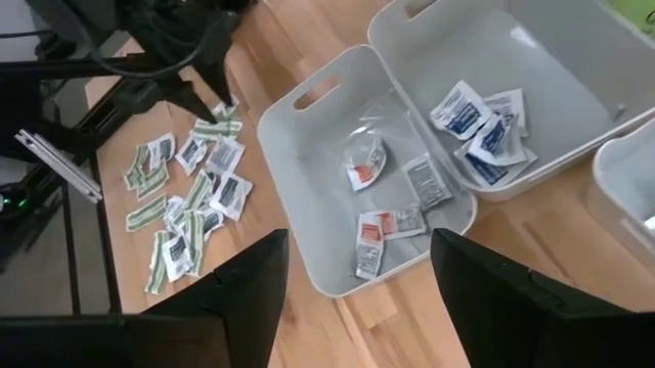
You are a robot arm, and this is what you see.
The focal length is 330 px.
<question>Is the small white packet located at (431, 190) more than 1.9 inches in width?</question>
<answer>nope</answer>
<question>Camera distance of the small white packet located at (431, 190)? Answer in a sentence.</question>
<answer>From the viewpoint of this photo, the small white packet located at (431, 190) is 12.1 inches away.</answer>
